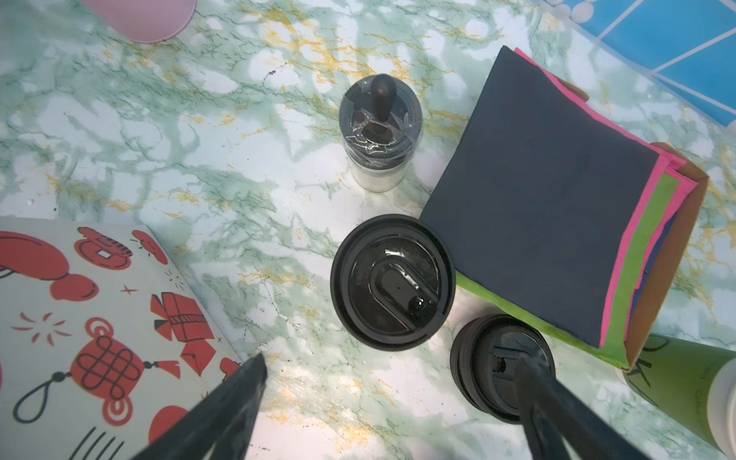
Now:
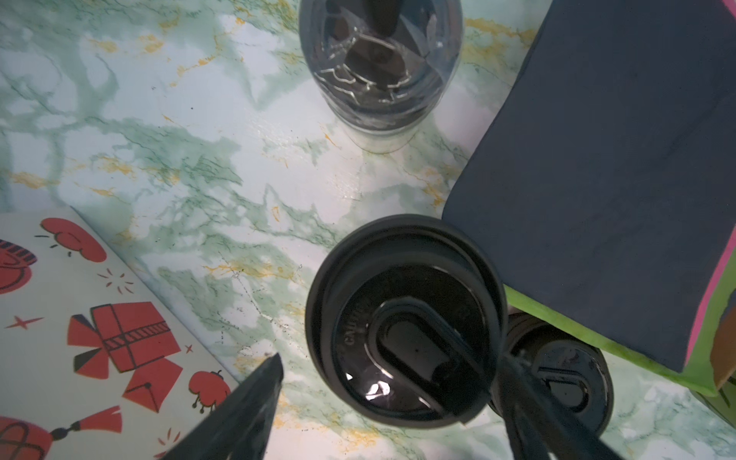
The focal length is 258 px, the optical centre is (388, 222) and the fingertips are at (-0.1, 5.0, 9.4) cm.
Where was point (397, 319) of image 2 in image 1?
[387, 267]
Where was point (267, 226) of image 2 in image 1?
[291, 243]
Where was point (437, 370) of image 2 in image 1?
[411, 301]
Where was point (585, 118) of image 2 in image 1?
[504, 167]
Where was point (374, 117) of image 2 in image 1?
[376, 159]
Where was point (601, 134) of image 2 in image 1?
[516, 177]
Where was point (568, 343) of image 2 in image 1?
[517, 329]
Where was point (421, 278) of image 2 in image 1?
[400, 245]
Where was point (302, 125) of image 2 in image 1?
[323, 172]
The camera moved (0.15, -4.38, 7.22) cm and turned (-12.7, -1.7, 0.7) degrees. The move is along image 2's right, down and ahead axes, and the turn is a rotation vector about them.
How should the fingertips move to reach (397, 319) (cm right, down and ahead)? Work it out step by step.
Match in image 1: (387, 267)
Lens distortion: small
With the camera's turn undone = (387, 267) rotated by (12.7, 1.7, -0.7) degrees = (395, 209)
Disparity in y = 209 − 319 = -110 px
Pixels from centre = 209 − 222 = -13 px
Depth = (focal length × move down − pixels from centre × move ahead) ÷ disparity = (258 × (-4.38) − (-13) × 7.22) ÷ (-110) = (-1130.04 − (-93.86)) ÷ (-110) = -1036.18 ÷ (-110) = 9.4 cm
Right of the camera ≈ 0.4 cm
Down from the camera ≈ 3.3 cm
Offset = (right, down, depth) − fingertips = (0.4, 3.3, 9.4) − (-0.1, 5.0, 9.4) = (0.5, -1.7, 0.0) cm
Between the fingers? maybe
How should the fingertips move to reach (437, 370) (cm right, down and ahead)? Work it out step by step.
Match in image 1: (411, 301)
Lens distortion: small
With the camera's turn undone = (411, 301) rotated by (12.7, 1.7, -0.7) degrees = (418, 241)
Disparity in y = 241 − 370 = -129 px
Pixels from centre = 241 − 222 = 19 px
Depth = (focal length × move down − pixels from centre × move ahead) ÷ disparity = (258 × (-4.38) − 19 × 7.22) ÷ (-129) = (-1130.04 − 137.18) ÷ (-129) = -1267.22 ÷ (-129) = 9.8 cm
Right of the camera ≈ 1.9 cm
Down from the camera ≈ 5.3 cm
Offset = (right, down, depth) − fingertips = (1.9, 5.3, 9.8) − (-0.1, 5.0, 9.4) = (2.0, 0.3, 0.4) cm
Between the fingers? yes
